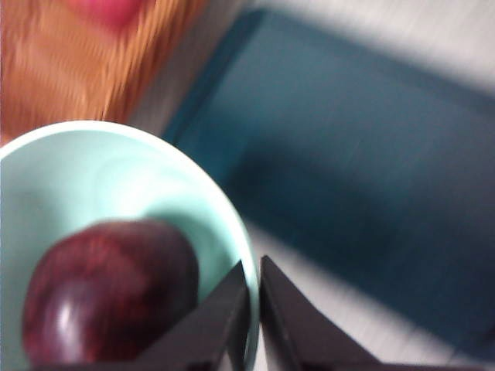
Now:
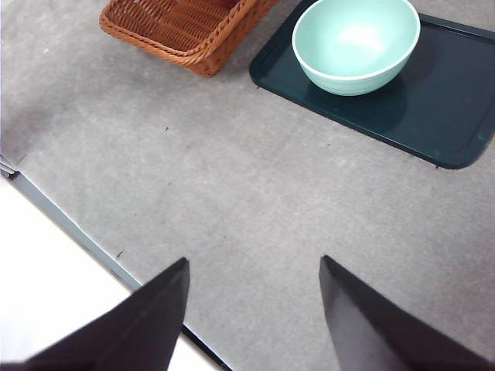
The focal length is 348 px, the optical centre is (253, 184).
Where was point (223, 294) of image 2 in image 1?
out of view
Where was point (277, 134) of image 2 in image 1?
hidden
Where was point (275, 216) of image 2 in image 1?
out of view
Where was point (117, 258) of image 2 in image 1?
out of view
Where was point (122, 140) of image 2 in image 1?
out of view
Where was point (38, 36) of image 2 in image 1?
out of view
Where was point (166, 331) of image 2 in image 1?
on the gripper
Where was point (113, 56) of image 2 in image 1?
out of view
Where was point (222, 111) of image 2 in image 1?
hidden
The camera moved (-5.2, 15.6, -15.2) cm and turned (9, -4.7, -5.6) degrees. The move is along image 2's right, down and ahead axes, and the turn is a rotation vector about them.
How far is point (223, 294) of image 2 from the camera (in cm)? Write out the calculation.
In image 1: out of view, so can't triangulate
Estimated depth ≈ 32.7 cm
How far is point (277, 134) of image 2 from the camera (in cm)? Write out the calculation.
In image 1: hidden, so can't triangulate
Estimated depth ≈ 38.7 cm
